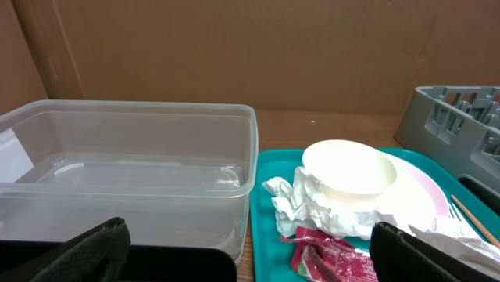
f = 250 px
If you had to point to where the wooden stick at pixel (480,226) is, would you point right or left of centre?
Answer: Right.
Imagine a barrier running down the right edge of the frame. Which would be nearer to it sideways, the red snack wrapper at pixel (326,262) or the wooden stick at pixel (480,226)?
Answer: The wooden stick.
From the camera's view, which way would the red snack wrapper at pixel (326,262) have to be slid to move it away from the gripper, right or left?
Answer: Right.
